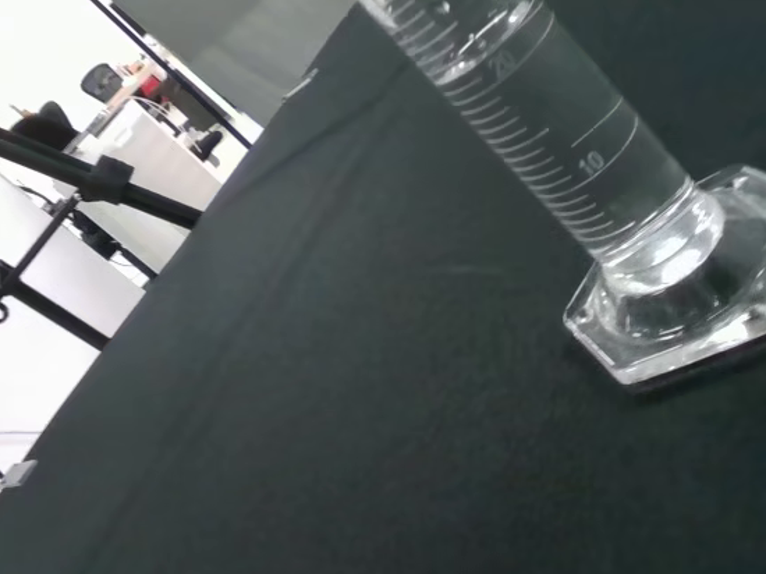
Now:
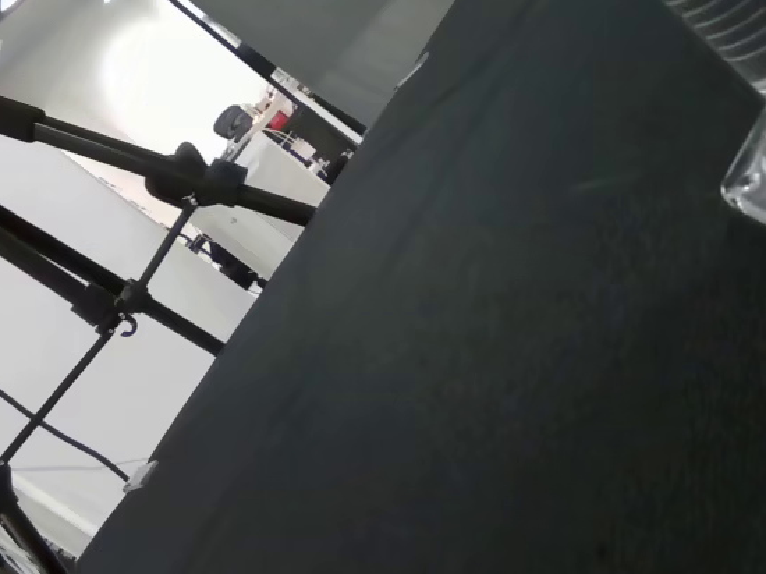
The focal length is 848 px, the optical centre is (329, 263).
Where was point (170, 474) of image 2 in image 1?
[51, 475]
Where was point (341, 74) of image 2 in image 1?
[221, 53]
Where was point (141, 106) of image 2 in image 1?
[1, 55]
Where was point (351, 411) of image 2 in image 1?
[246, 443]
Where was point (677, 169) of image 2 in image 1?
[533, 276]
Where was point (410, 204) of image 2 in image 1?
[300, 237]
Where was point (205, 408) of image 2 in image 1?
[88, 411]
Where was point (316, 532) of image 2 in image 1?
[216, 558]
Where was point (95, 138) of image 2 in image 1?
out of view
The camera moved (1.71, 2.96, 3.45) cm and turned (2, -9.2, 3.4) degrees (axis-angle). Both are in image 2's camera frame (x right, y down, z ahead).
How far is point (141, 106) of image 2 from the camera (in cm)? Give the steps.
Same point in image 1: (1, 55)
Lens distortion: small
Without the rotation = (1, 55) rotated by (-2, 9.2, -3.4) degrees = (141, 110)
Parallax in y = 110 − 106 = 4 px, too small to triangulate
Depth by eye ≈ 637.6 cm
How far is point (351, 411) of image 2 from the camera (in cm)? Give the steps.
Same point in image 1: (246, 443)
Lens distortion: small
Without the rotation = (246, 443) rotated by (-2, 9.2, -3.4) degrees = (394, 474)
Parallax in y = 474 − 411 = 63 px
Pixels from centre = 474 − 263 = 211 px
Depth = (focal length × move down − pixels from centre × move ahead) / parallax = (848 × 2.96 − 211 × 3.45) / 63 = (2510.08 − 727.95) / 63 = 1782.13 / 63 = 28.3 cm
